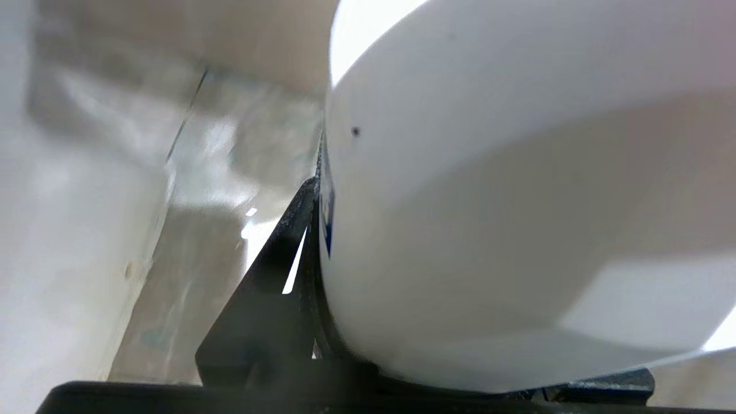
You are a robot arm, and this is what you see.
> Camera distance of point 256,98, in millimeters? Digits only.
415
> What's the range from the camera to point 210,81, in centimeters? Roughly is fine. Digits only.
40
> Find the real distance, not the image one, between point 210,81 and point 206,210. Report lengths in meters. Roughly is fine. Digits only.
0.14
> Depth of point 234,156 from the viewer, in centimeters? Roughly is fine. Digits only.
41
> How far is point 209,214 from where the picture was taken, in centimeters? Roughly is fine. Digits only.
39
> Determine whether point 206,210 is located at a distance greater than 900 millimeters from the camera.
no
